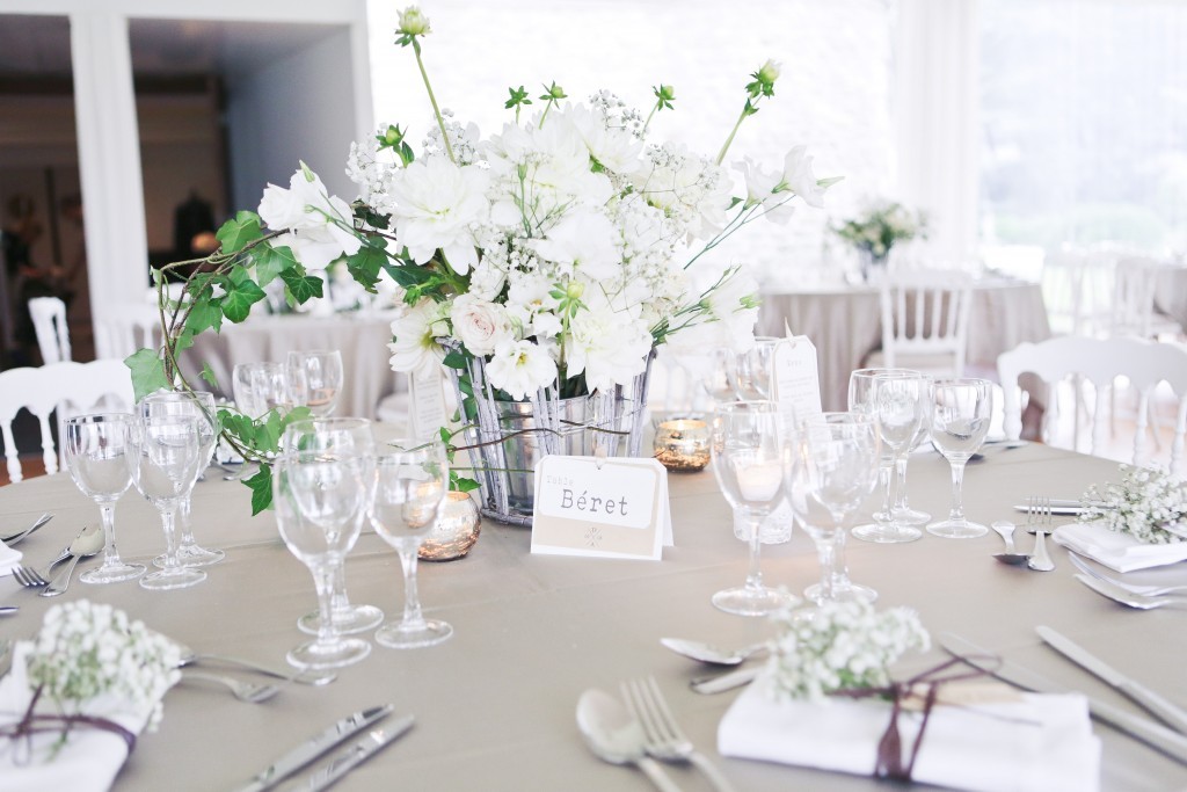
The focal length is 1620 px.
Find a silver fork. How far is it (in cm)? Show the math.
Pixel: (1040, 532)
Opposite edges: (1038, 498), (1041, 572)
Apparent span = √((1041 − 1038)² + (572 − 498)²) = 74 px
Actual span ≈ 6.6 cm
Distance from the camera = focal length × actual span ÷ apparent span = 1620 × 6.6 ÷ 74 = 144.5 cm
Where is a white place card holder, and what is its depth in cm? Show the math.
Pixel: (601, 507)
Opposite edges: (536, 503), (671, 511)
Apparent span = √((671 − 536)² + (511 − 503)²) = 135 px
Actual span ≈ 11.6 cm
Distance from the camera = focal length × actual span ÷ apparent span = 1620 × 11.6 ÷ 135 = 139.2 cm
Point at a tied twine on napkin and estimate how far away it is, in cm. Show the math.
Pixel: (896, 706)
Opposite edges: (874, 775), (960, 655)
Apparent span = √((960 − 874)² + (775 − 655)²) = 148 px
Actual span ≈ 9.2 cm
Distance from the camera = focal length × actual span ÷ apparent span = 1620 × 9.2 ÷ 148 = 100.7 cm
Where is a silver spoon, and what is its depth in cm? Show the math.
Pixel: (711, 651)
Opposite edges: (660, 642), (764, 651)
Apparent span = √((764 − 660)² + (651 − 642)²) = 104 px
Actual span ≈ 7.3 cm
Distance from the camera = focal length × actual span ÷ apparent span = 1620 × 7.3 ÷ 104 = 113.7 cm
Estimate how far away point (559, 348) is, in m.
1.385
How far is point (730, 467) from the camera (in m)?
1.231
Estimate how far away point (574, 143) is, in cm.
133.3
